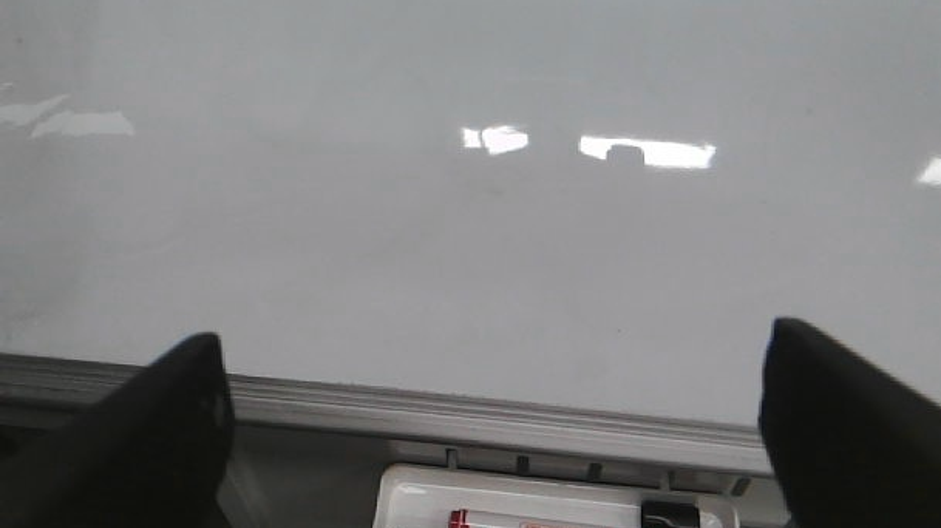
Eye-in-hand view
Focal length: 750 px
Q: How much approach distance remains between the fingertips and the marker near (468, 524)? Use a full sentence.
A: The fingertips would come level with the marker near (468, 524) after a forward move of 0.229 m.
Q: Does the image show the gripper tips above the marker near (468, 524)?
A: Yes.
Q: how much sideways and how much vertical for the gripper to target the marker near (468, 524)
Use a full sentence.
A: For a straight-on approach to the marker near (468, 524), shift the end effector 0.015 m to the left and 0.258 m down.
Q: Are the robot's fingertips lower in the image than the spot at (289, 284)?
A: Yes.
